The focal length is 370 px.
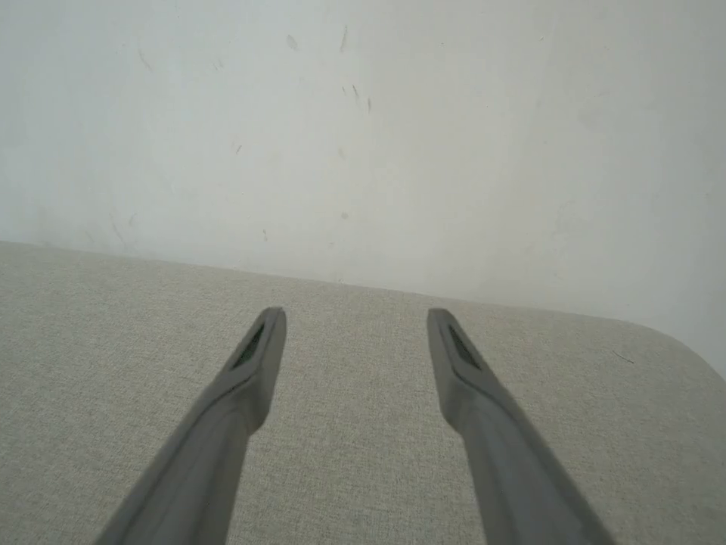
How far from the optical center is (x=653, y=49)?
388 millimetres

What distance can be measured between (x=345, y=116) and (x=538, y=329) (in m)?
0.346

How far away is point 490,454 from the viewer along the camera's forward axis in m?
0.068

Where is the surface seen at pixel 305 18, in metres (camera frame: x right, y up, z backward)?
(-0.068, 0.295, -0.426)

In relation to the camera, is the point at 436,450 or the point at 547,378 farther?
the point at 547,378

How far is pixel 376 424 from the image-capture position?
0.882ft

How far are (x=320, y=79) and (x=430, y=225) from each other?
0.241 metres

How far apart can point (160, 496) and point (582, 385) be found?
362 millimetres

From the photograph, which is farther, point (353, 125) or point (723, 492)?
point (353, 125)

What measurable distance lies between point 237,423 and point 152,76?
56.2cm

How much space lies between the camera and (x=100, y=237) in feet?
2.081

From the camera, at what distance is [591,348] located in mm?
390

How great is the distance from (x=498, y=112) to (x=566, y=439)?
35.9 cm

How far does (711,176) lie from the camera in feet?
1.455

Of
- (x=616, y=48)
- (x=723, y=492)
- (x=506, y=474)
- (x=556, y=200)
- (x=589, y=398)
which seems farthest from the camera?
(x=556, y=200)

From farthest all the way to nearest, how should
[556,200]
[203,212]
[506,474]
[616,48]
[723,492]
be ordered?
[203,212], [556,200], [616,48], [723,492], [506,474]

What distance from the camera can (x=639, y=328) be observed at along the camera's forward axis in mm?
464

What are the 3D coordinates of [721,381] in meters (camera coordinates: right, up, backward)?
(0.378, -0.115, -0.385)

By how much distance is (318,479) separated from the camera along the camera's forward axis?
0.749 ft

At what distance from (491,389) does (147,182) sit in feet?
2.070

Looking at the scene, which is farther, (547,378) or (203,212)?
(203,212)

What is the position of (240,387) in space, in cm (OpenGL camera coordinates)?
(-2.7, -2.5, -8.1)

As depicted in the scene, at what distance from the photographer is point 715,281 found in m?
0.514
